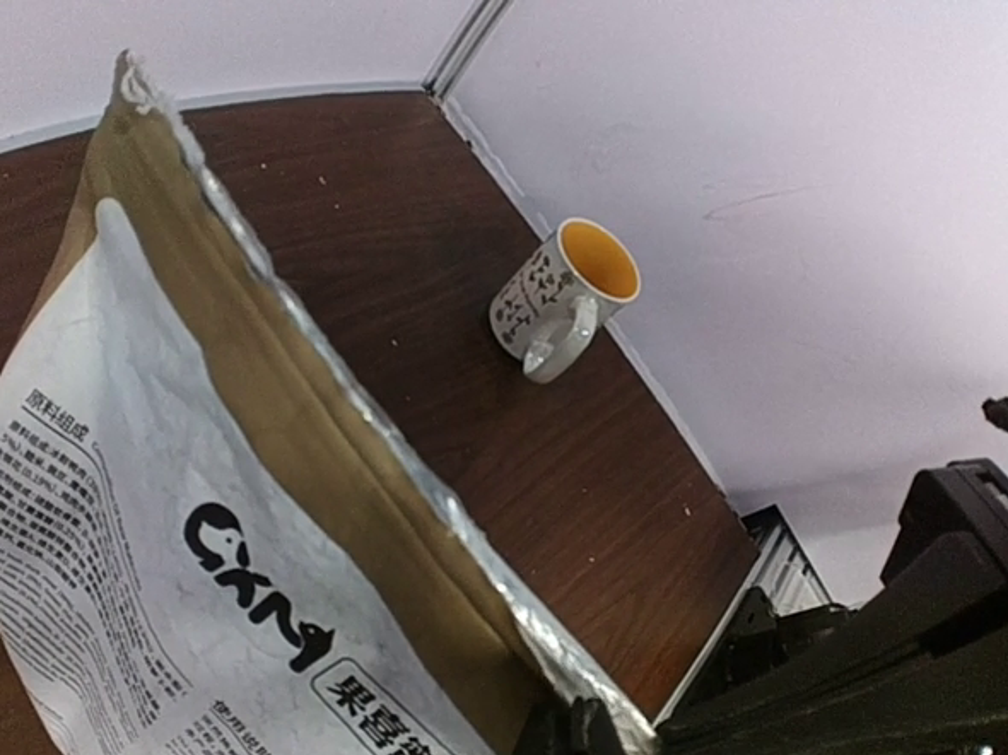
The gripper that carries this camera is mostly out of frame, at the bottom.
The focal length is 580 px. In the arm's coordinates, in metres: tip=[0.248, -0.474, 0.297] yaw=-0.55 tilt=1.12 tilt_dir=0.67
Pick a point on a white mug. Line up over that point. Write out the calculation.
White mug: at (578, 280)
Where the gripper would land: (293, 728)
Offset right in the image ≈ 0.119 m
Offset up in the image ≈ 0.330 m
Image right, in the arm's axes = (cos(yaw), sin(yaw)) = (cos(-0.55), sin(-0.55)) = (0.853, -0.523)
Image up, in the arm's axes = (-sin(yaw), cos(yaw)) = (0.523, 0.853)
Move = offset right × image right + offset up × image up = 0.119 × (0.853, -0.523) + 0.330 × (0.523, 0.853) = (0.274, 0.219) m
New position = tip + move = (0.248, -0.474) + (0.274, 0.219) = (0.522, -0.255) m
Distance to move = √(0.274² + 0.219²) = 0.351 m
Already lined up (within 0.02 m)? 0.351 ≥ 0.02, so no
